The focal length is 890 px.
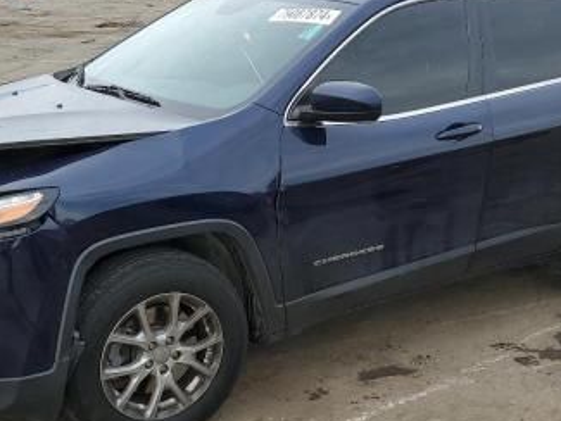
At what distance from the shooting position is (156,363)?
11.0 ft

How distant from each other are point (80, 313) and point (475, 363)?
2039 millimetres

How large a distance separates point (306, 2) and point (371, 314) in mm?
1719

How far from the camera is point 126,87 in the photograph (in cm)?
413

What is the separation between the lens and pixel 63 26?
81.3 ft

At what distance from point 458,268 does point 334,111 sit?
1.20 meters

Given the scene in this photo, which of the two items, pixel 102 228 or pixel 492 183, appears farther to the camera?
pixel 492 183

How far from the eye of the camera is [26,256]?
9.86 ft

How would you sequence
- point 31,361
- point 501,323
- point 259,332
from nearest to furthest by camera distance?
point 31,361 → point 259,332 → point 501,323

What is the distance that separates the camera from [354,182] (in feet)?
12.3

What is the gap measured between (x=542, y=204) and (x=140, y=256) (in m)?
2.24

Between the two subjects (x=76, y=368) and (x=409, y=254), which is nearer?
(x=76, y=368)

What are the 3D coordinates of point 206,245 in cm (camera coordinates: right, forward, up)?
(-30, 357, -14)

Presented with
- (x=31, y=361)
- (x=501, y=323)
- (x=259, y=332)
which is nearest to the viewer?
(x=31, y=361)

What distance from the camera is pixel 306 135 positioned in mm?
3624

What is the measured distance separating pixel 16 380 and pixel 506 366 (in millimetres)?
2346

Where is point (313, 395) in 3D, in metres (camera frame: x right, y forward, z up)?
(0.15, 3.95, -0.83)

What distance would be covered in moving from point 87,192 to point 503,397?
2064 mm

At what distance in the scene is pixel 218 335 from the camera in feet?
11.4

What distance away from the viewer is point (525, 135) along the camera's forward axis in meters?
4.34

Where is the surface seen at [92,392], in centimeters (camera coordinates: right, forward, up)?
(-69, 322, -66)

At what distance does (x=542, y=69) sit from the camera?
4.52 metres

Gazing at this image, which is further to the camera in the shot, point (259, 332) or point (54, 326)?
point (259, 332)
